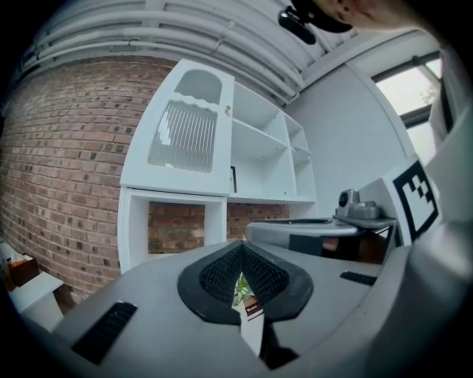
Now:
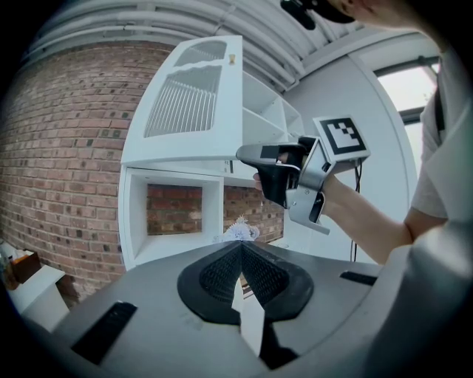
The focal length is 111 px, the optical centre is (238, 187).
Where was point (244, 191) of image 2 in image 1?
[249, 208]
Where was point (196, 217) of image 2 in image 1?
[199, 235]
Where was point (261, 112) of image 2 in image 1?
[263, 127]
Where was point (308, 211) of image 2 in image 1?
moved
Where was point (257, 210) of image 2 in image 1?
hidden
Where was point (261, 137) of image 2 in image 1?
[265, 152]
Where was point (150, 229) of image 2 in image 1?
[151, 247]
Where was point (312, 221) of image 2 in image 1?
moved
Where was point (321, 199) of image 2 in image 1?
moved
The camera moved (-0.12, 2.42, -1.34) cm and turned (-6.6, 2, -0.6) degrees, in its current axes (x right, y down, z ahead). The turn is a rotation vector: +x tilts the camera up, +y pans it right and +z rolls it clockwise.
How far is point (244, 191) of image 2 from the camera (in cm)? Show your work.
Same point in image 1: (249, 208)
Lens distortion: small
Without the rotation = (249, 208) rotated by (6.6, -2, 0.6) degrees = (245, 195)
Disparity in y = 195 - 191 = 4 px, too small to triangulate
Depth ~ 77.2 cm
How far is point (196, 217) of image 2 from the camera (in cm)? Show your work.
Same point in image 1: (199, 235)
Lens distortion: small
Without the rotation = (199, 235) rotated by (6.6, -2, 0.6) degrees = (196, 221)
Disparity in y = 221 - 217 = 4 px, too small to triangulate
Depth ~ 58.3 cm
